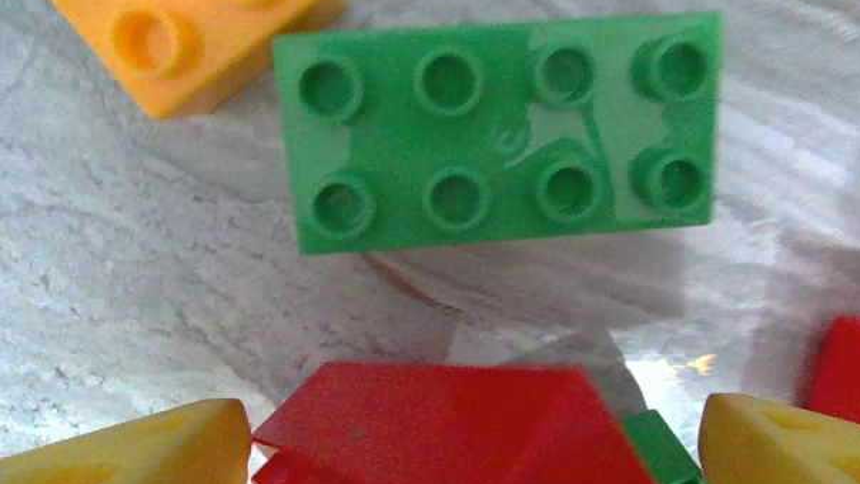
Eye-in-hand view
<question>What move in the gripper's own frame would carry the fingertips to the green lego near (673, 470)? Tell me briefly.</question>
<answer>Go 3.6 cm to the right, 1.2 cm down and 0.2 cm forward.</answer>
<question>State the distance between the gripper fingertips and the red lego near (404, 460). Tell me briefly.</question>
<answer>2.5 cm away.</answer>
